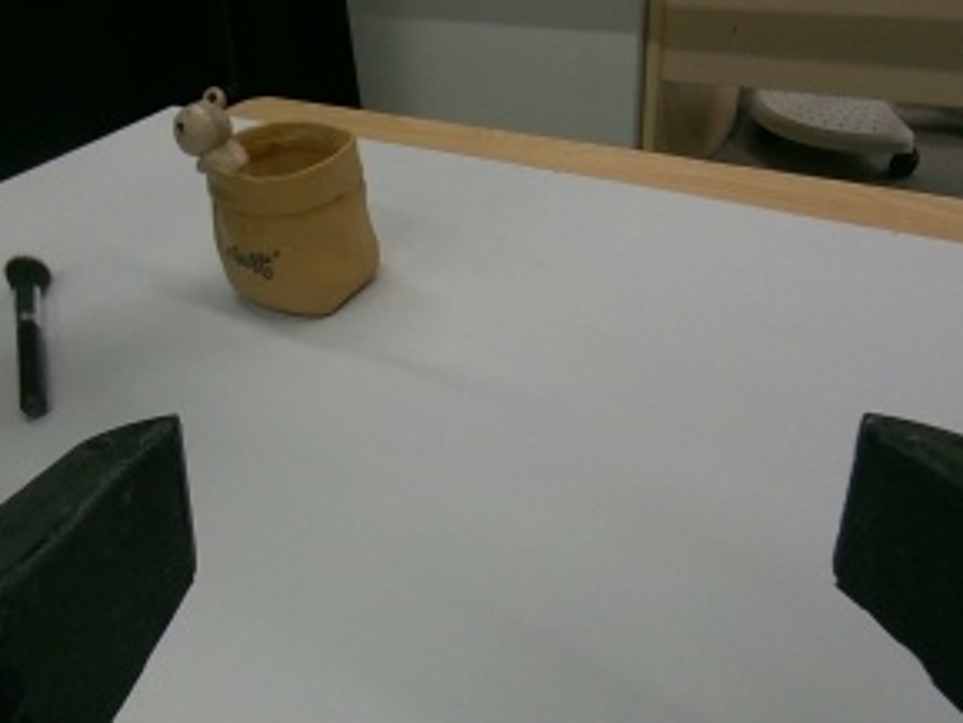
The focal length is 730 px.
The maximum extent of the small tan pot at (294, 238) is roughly 11 cm.
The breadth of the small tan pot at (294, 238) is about 7 cm.
